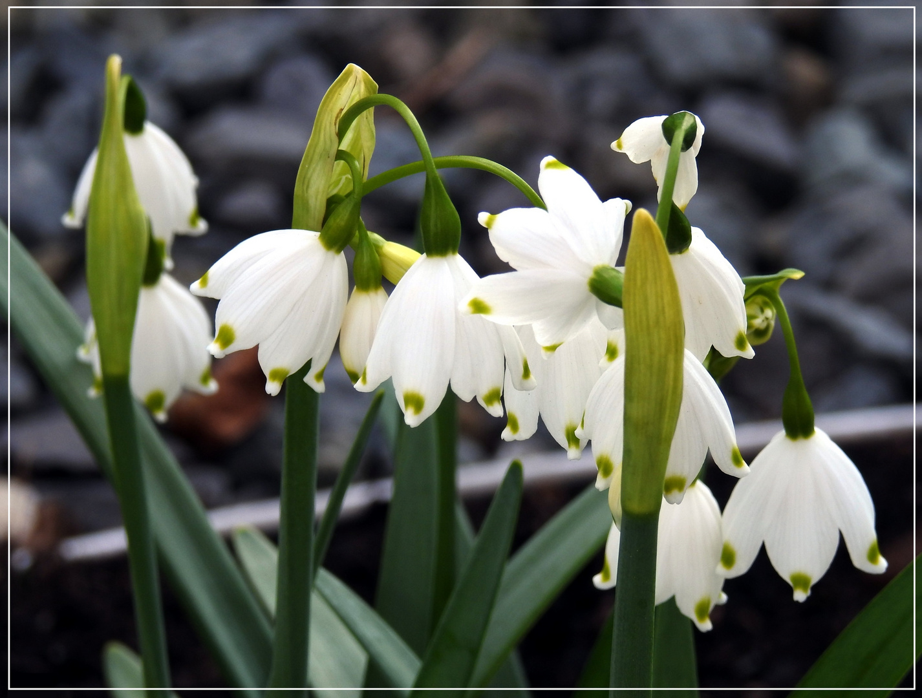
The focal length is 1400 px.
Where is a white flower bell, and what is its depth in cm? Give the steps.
Position in the image: (552, 258)
Edge pixels: (519, 324), (586, 181)
Size in the image = sqrt((586 - 519)^2 + (324 - 181)^2) = 158 px
True size ≈ 2.0 cm
Depth = focal length * true size / size in the image = 1400 * 2.0 / 158 = 17.7 cm
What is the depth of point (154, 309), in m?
0.257
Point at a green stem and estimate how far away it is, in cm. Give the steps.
Position in the image: (294, 533)
Edge pixels: (289, 685), (308, 361)
Size in the image = sqrt((308 - 289)^2 + (685 - 361)^2) = 325 px
True size ≈ 5.0 cm
Depth = focal length * true size / size in the image = 1400 * 5.0 / 325 = 21.5 cm
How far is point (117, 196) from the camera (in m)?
0.214
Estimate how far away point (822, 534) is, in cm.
20.9
